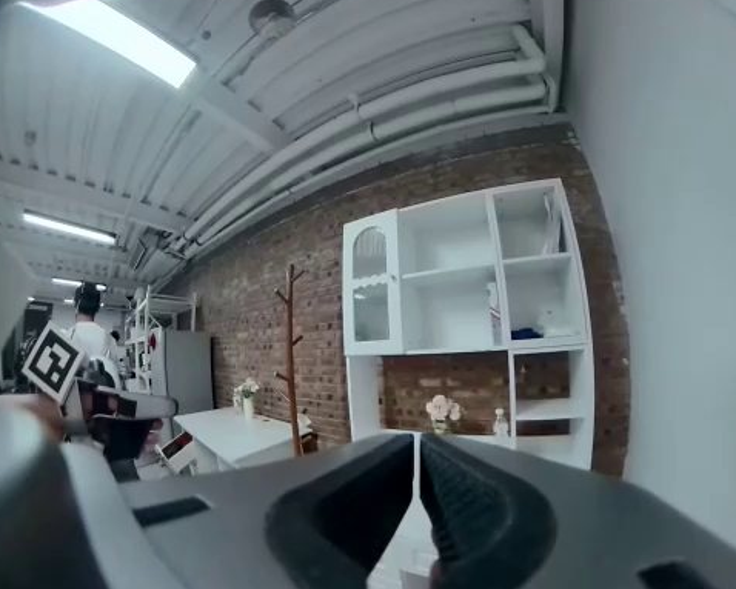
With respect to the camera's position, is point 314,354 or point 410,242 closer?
point 410,242

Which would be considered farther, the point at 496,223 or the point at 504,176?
the point at 504,176

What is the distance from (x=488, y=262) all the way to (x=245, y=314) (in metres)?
2.103

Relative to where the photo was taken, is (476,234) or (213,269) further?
(213,269)

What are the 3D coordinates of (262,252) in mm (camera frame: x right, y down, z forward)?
(-981, -391, 2139)

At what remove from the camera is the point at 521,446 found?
69.5 cm

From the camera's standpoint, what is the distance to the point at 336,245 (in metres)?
1.648

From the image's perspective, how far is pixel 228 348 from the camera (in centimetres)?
223.0

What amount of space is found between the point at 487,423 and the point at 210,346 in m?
2.731

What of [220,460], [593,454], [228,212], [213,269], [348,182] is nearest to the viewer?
[593,454]

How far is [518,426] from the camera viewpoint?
0.809 meters

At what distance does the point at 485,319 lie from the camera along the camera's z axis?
969mm

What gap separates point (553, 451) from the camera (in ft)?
1.968

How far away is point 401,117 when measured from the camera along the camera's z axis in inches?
46.55

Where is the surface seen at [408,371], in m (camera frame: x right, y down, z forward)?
(0.214, 0.418, 1.199)

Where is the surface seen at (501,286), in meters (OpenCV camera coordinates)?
(0.478, -0.036, 0.752)

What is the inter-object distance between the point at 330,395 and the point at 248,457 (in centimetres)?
61.4

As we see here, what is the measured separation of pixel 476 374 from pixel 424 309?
1.376 feet

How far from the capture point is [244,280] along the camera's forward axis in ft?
7.333

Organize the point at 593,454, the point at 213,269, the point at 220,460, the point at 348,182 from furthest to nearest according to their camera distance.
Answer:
the point at 213,269, the point at 348,182, the point at 220,460, the point at 593,454

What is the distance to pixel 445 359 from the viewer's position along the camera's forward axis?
110.3 centimetres

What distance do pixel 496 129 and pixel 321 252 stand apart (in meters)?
1.445

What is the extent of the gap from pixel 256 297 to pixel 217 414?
1.102 metres
